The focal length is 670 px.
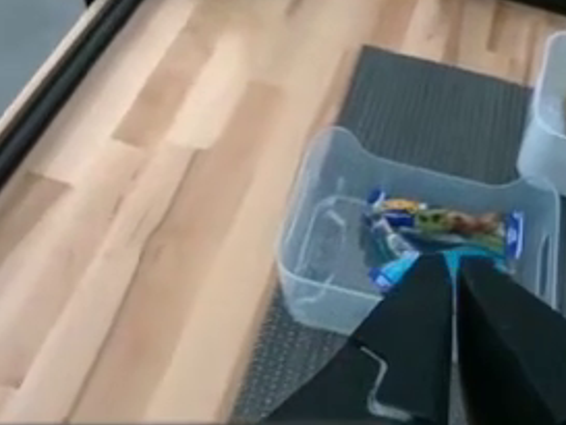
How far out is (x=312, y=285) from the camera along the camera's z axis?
18.81 inches

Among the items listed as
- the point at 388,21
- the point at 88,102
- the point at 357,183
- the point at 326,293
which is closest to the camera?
the point at 326,293

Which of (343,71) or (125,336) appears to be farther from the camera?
(343,71)

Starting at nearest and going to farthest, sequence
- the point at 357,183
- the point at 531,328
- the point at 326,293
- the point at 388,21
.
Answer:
the point at 531,328 → the point at 326,293 → the point at 357,183 → the point at 388,21

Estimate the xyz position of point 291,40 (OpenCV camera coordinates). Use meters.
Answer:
(0.010, -0.177, 0.688)

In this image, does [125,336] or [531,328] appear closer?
[531,328]

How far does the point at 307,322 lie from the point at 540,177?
0.810 feet

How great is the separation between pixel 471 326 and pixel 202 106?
0.572 meters

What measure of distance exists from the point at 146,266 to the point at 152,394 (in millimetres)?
102

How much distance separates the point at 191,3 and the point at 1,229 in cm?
30.2

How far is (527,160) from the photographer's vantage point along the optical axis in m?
0.578

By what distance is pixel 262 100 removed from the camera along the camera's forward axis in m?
0.644

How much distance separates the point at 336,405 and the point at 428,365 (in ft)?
0.038

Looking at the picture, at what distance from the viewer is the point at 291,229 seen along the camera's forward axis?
0.496 m

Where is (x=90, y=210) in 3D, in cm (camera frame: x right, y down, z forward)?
(-15.2, -0.3, 57.3)

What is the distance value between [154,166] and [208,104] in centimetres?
8.4

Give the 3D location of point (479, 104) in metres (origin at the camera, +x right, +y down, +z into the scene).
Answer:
(0.198, -0.108, 0.648)

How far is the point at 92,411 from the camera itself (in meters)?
0.487

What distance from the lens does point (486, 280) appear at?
0.092 m

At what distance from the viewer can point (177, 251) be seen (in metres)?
0.554

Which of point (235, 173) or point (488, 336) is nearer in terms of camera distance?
point (488, 336)

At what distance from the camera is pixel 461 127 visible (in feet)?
2.066

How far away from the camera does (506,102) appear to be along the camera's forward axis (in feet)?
2.134
